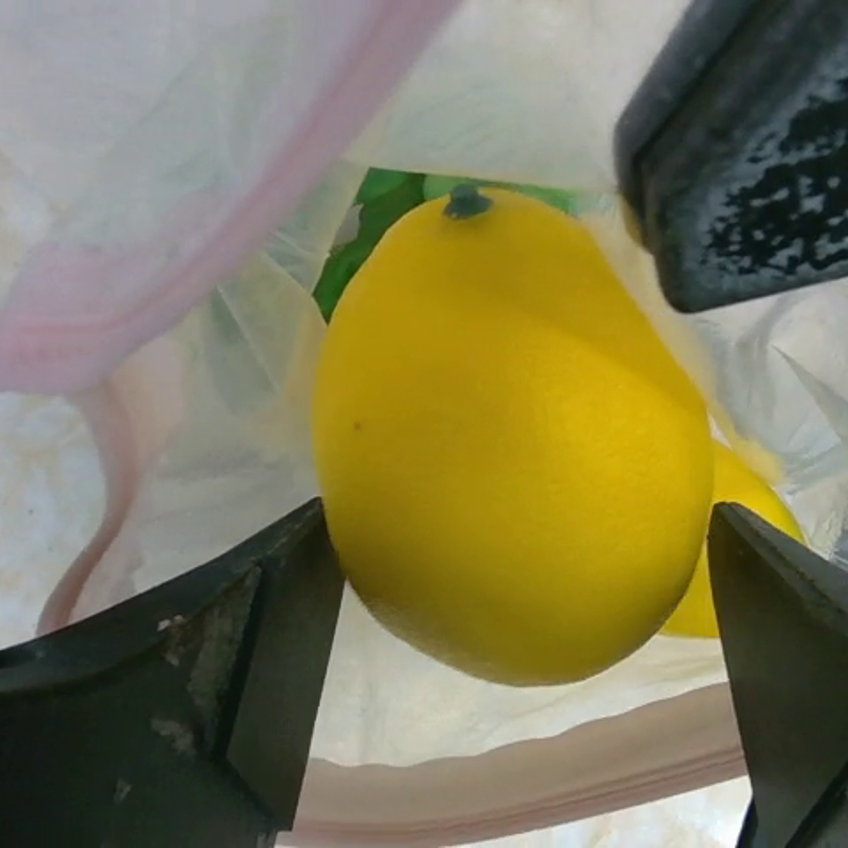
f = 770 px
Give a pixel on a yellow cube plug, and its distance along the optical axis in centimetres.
I can't answer that: there isn't a yellow cube plug in the photo.
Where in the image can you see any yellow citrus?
(511, 424)
